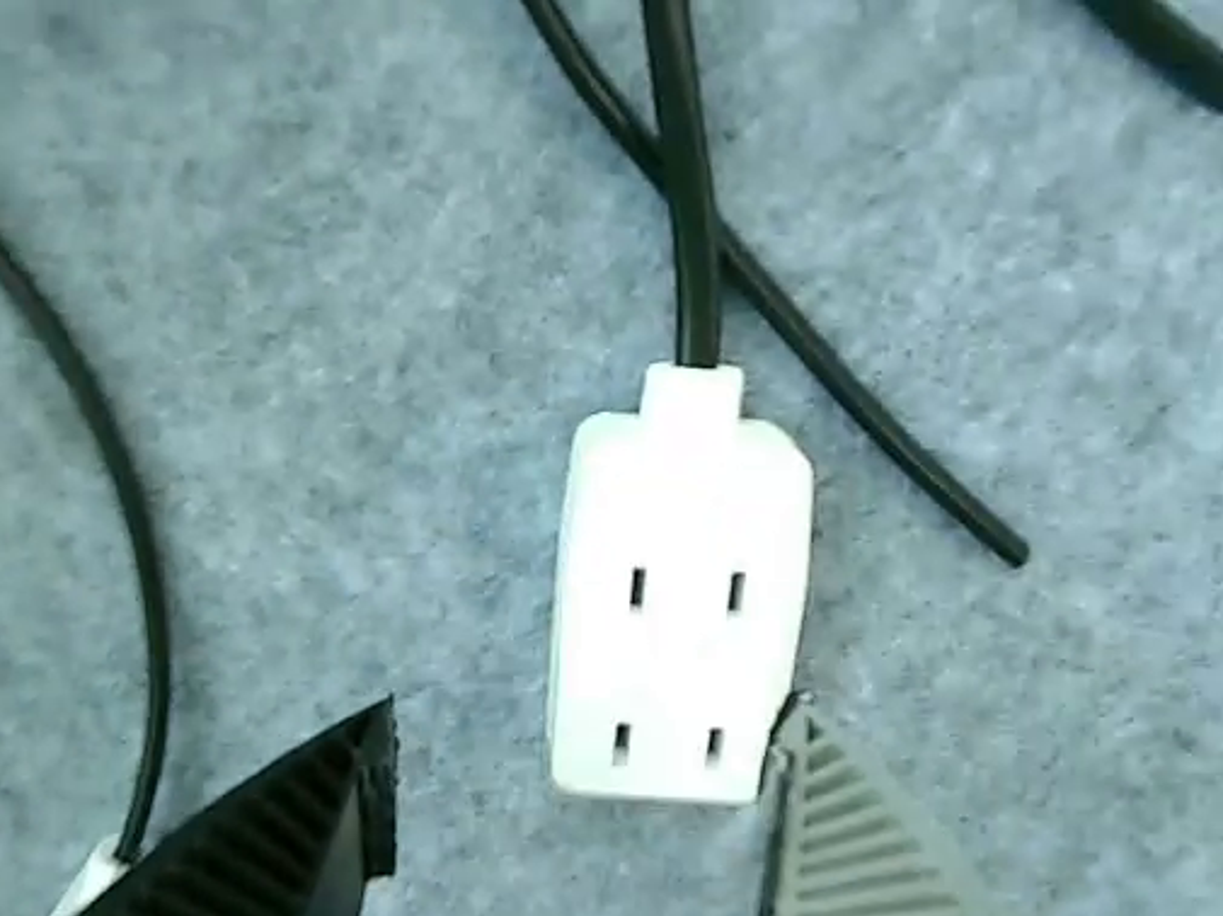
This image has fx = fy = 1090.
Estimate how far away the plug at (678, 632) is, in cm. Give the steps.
Real size ~ 5.2 cm
Endpoints: (668, 798), (695, 370)
Size in the image = sqrt((695 - 668)**2 + (798 - 370)**2) = 429 px
Distance = focal length * real size / size in the image = 1090 * 5.2 / 429 = 13.2 cm
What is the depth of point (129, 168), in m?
0.133
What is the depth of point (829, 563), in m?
0.154
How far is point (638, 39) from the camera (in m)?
0.126
